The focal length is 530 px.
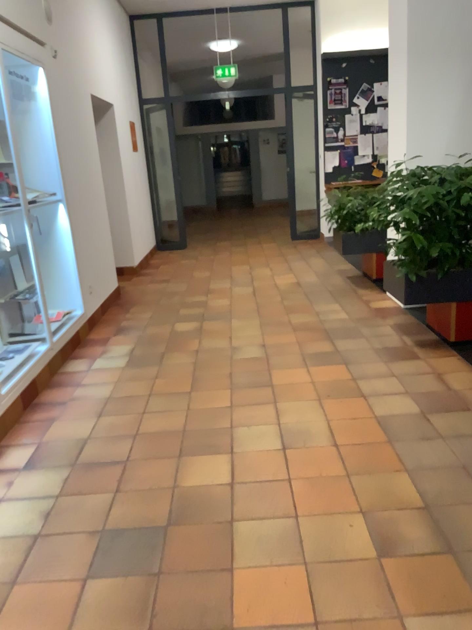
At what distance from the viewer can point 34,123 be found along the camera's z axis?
4.03 meters

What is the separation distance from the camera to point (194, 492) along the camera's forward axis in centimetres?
222

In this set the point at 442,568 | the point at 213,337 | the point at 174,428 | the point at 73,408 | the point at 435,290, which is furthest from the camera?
the point at 213,337

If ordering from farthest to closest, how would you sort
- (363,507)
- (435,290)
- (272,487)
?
1. (435,290)
2. (272,487)
3. (363,507)

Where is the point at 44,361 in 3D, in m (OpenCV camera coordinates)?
(-1.30, 0.37, 3.58)

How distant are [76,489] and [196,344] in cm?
182

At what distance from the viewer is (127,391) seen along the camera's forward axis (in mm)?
3264

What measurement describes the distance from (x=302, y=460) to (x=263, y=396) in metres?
0.71

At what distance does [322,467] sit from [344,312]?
2.32m

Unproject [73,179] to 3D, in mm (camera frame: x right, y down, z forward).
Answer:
(-1475, -1174, 4812)

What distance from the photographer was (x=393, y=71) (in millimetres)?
4125

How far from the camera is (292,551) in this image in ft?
6.05

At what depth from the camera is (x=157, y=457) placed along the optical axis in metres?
2.50

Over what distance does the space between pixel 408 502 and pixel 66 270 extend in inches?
134

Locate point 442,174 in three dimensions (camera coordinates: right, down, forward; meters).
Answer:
(1.39, -0.89, 3.51)

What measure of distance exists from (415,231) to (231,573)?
8.27 ft

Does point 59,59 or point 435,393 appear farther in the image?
point 59,59

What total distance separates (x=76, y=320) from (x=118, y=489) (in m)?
2.44

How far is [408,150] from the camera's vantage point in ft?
13.8

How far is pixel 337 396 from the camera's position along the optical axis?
9.78 ft

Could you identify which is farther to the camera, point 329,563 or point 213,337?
point 213,337

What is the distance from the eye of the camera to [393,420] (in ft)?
8.72

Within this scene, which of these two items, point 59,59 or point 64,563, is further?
point 59,59
